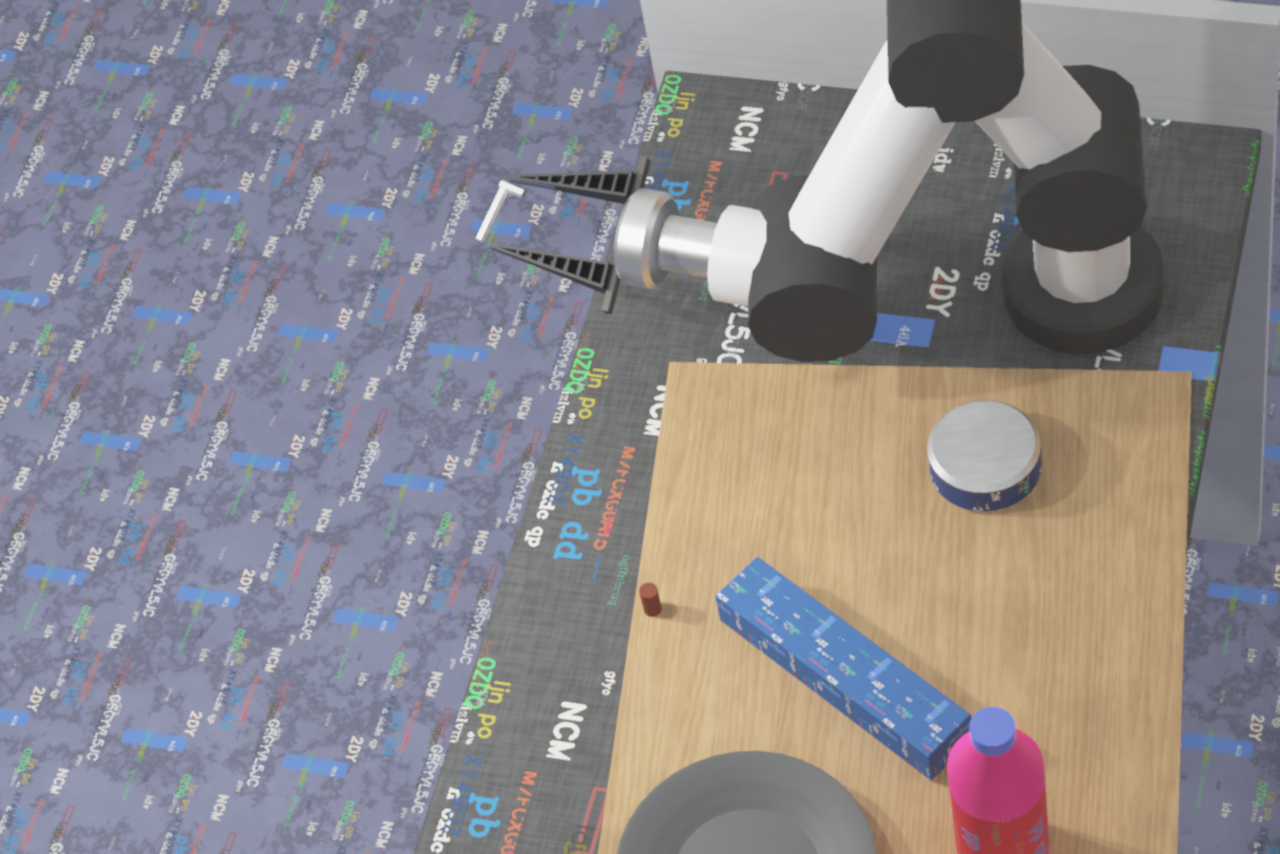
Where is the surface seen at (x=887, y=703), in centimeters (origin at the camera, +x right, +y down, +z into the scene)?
(17.7, 19.7, 229.7)

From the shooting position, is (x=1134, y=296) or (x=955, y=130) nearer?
(x=1134, y=296)

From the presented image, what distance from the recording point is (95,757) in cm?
313.1

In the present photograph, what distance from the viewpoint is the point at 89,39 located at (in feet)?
12.16

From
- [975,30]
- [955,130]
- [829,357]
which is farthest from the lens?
[955,130]

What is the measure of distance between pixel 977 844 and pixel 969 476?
0.33 meters

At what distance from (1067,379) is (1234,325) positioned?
0.39 metres

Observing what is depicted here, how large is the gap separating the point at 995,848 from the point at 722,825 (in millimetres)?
213

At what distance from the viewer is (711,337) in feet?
8.40

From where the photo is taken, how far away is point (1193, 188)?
8.474 feet

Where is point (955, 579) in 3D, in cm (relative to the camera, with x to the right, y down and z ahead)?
(23.5, 11.3, 239.3)

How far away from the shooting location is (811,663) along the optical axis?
232.5 centimetres

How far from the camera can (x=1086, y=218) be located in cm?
238.0

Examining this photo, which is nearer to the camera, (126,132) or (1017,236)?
(1017,236)

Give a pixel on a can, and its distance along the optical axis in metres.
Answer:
(984, 456), 2.412 metres

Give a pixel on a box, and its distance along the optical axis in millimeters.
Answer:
(843, 667), 2320 millimeters

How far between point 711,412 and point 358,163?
112.4cm

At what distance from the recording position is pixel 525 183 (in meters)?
2.48

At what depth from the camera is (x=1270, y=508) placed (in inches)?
122.79
